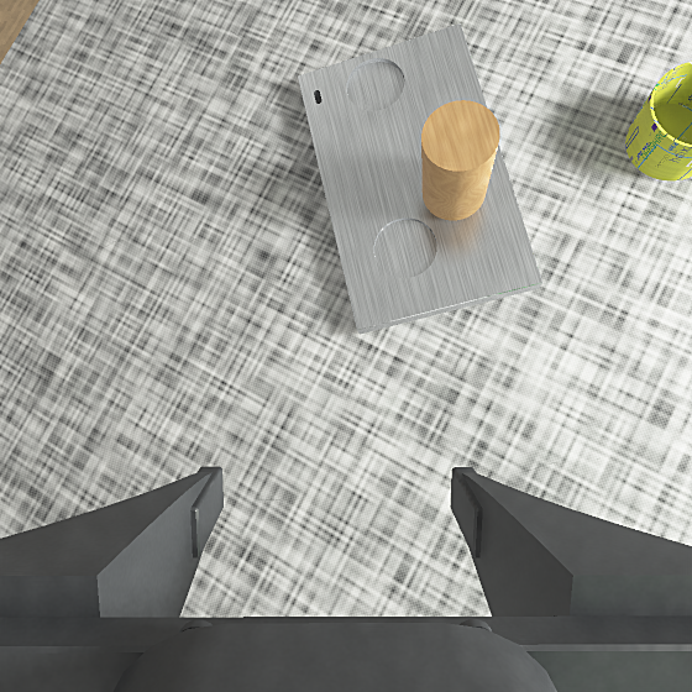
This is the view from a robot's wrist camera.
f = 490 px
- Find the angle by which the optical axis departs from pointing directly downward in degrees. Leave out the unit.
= 13
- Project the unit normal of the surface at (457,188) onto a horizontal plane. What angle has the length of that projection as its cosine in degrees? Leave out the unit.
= 0
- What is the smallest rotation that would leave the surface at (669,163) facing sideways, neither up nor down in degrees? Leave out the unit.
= 1
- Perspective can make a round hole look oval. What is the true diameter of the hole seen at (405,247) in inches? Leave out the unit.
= 2
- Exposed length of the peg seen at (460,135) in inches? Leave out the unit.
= 3
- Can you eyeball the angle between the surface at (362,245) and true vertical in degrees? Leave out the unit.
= 90
